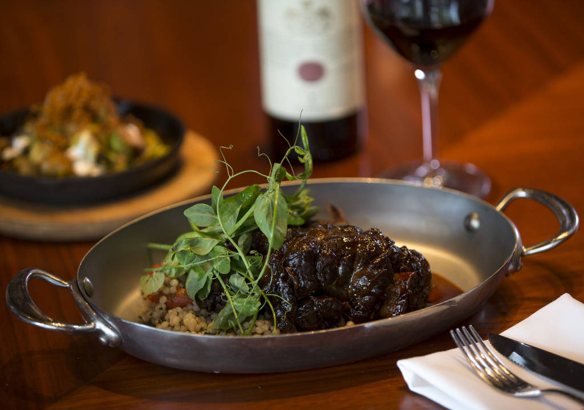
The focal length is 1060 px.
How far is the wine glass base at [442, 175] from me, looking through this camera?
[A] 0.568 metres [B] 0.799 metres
B
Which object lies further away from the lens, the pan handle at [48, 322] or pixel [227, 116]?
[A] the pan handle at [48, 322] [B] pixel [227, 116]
B
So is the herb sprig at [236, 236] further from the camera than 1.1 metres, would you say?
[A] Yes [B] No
B
